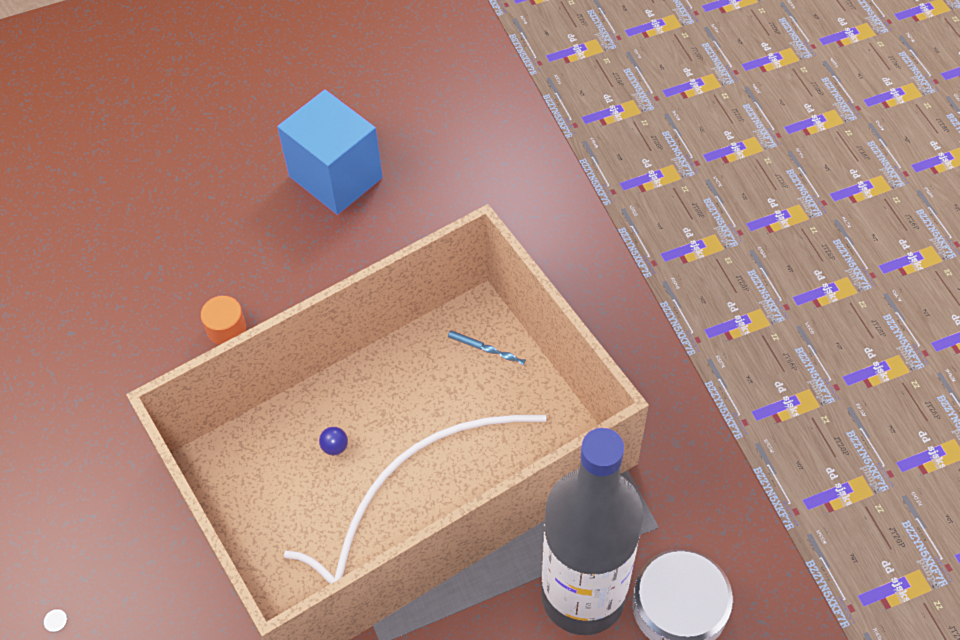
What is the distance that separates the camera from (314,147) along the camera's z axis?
1352mm

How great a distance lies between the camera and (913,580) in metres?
1.867

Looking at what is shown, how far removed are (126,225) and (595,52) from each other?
1215mm

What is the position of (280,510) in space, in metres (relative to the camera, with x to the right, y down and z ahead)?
(-0.186, 0.178, 1.232)

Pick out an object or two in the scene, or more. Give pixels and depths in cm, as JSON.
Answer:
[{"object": "ball", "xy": [333, 441], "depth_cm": 123.9}]

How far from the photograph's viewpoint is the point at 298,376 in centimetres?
129.2

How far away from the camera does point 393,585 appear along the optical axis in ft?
3.706

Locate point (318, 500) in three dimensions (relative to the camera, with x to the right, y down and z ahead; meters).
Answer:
(-0.151, 0.169, 1.236)

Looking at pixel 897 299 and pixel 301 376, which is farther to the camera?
pixel 897 299

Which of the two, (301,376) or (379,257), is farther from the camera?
(379,257)

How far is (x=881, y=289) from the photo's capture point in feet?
6.962

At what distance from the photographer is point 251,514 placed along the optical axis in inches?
48.44

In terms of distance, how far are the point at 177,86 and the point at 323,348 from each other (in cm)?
42.4

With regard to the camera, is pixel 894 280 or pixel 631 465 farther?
pixel 894 280

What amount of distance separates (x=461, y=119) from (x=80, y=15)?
486 millimetres

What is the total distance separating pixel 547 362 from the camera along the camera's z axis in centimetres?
130.9

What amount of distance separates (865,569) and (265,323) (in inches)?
41.92

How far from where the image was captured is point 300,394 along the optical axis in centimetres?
129.6
